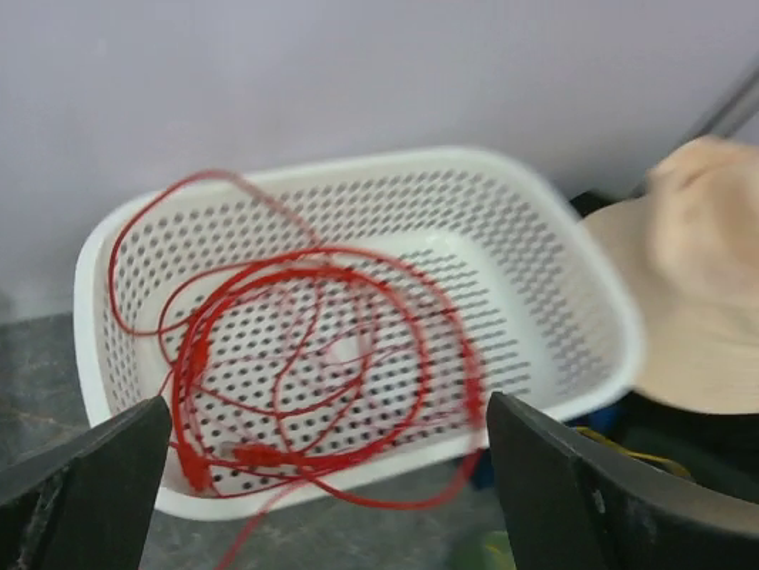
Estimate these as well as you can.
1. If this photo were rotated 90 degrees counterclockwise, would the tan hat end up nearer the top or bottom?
top
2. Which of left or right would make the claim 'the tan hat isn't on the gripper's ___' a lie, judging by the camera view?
right
